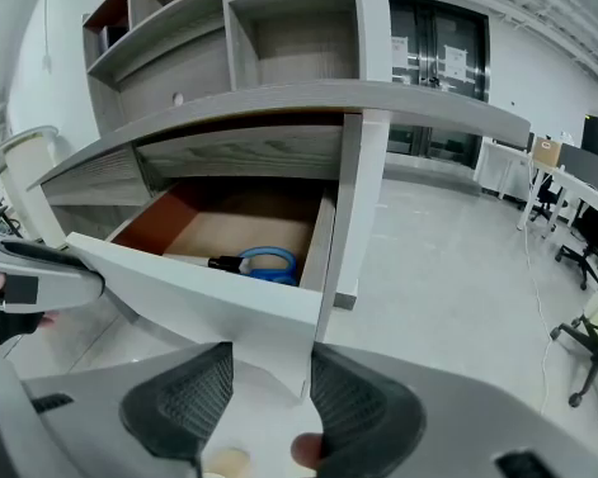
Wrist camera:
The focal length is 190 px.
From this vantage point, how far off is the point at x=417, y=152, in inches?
100.6 in
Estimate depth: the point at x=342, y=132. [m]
0.114 m
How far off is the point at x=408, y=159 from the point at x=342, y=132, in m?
3.050 m
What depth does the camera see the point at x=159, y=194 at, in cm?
17.7 cm
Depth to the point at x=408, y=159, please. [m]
2.522 m
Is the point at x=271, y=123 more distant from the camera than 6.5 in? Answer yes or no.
no
